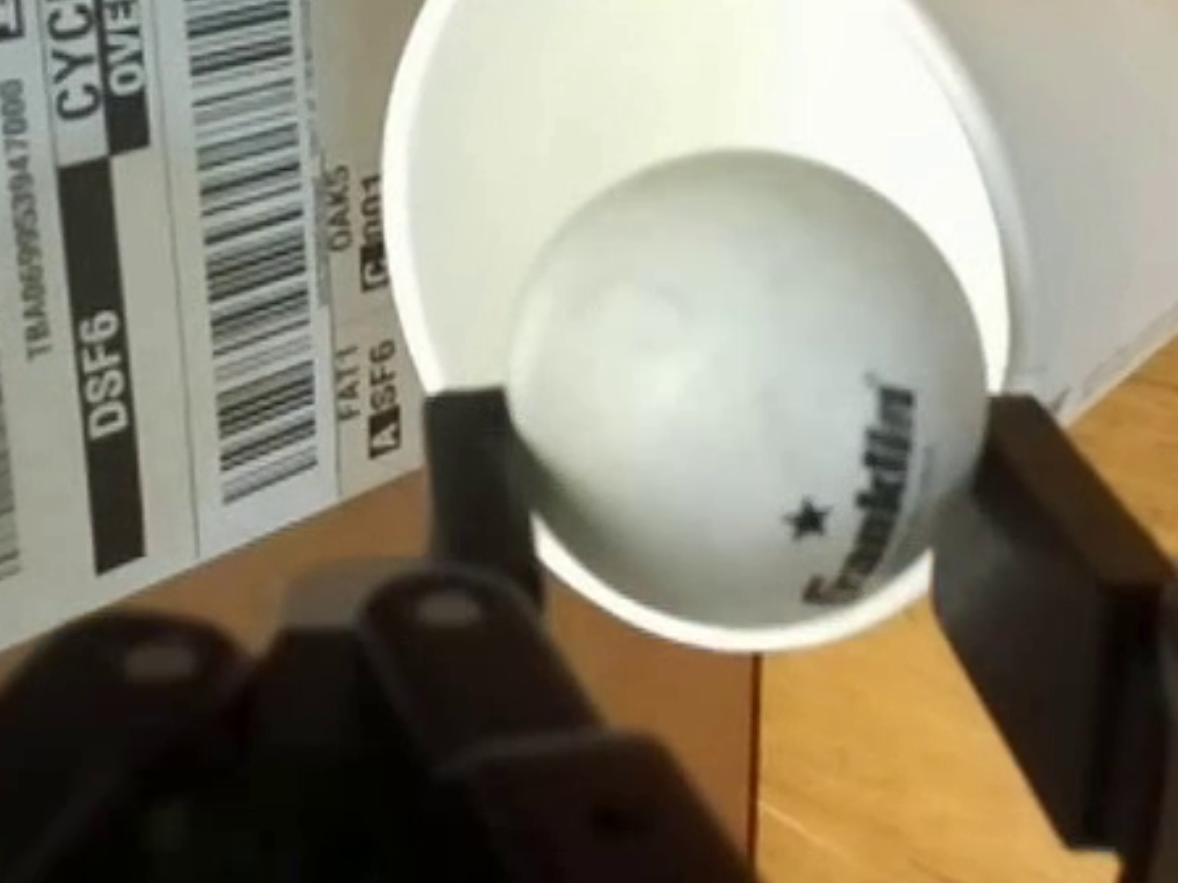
Confirm or deny: the white ball at pixel (750, 369) is wider than 2 inches. -> No.
distance camera the white ball at pixel (750, 369)
Give it in inches. -> Roughly 6.1 inches.
